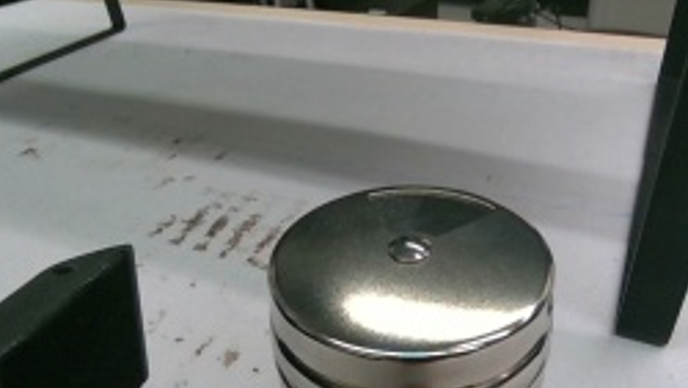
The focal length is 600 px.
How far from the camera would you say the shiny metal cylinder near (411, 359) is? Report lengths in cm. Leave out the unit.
6.9
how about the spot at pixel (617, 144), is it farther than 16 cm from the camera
Yep
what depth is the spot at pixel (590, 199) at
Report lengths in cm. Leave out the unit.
23.5
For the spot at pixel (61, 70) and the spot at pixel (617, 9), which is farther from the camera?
spot at pixel (617, 9)
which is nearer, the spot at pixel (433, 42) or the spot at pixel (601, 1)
spot at pixel (433, 42)
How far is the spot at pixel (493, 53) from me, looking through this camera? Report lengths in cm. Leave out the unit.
38.2
